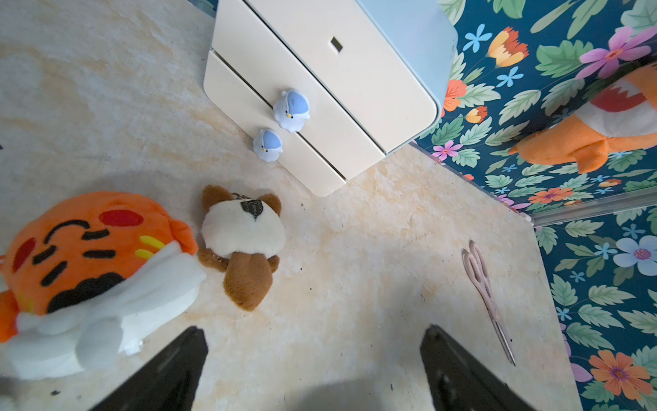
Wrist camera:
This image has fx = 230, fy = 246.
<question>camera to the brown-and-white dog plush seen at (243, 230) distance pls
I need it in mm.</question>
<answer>193 mm</answer>
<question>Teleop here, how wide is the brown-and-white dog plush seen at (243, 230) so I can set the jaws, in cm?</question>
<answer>6 cm</answer>
